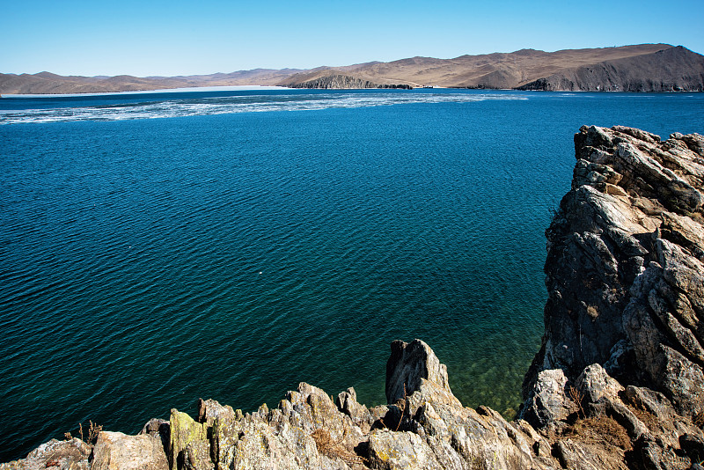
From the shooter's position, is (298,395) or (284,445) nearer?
(284,445)

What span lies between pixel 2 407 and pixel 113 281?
15.3m

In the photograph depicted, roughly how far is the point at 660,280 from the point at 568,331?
24.4 feet

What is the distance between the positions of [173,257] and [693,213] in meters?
45.0

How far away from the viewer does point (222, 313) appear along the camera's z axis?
35.2 meters

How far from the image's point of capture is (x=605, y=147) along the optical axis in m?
28.7

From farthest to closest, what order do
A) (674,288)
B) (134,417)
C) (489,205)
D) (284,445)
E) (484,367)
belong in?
(489,205)
(484,367)
(134,417)
(674,288)
(284,445)

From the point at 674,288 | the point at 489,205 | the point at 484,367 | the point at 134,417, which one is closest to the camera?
the point at 674,288

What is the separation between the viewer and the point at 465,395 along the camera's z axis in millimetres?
27906

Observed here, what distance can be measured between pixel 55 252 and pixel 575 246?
51.8 meters

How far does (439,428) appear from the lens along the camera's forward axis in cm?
1475

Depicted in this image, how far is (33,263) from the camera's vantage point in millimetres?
42688

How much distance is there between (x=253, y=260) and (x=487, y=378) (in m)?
26.4

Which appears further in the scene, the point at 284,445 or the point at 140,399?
the point at 140,399

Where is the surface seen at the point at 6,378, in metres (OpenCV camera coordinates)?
(-24.41, 10.17, 28.27)

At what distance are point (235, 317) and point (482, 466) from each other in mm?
25733

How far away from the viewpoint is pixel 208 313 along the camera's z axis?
3519cm

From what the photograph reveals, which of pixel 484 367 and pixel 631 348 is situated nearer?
pixel 631 348

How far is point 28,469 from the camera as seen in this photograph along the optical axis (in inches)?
507

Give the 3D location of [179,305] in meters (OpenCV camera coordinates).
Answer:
(-15.51, 6.39, 36.06)

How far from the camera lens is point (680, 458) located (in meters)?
13.8

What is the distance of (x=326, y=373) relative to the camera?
29500 millimetres

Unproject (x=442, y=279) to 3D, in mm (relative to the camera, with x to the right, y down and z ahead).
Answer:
(9157, 4511, 40594)
